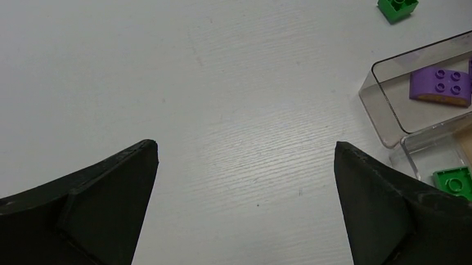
**If you push the green lego at (x=397, y=3) sideways from its right side, as seen from the camera, does it move away from the gripper or toward the gripper? Format: JSON**
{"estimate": "toward the gripper"}

**In an unaltered print of this photo, which half, left or right, should you tell a friend to check for the purple brick at (x=433, y=84)? Format: JSON**
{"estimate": "right"}

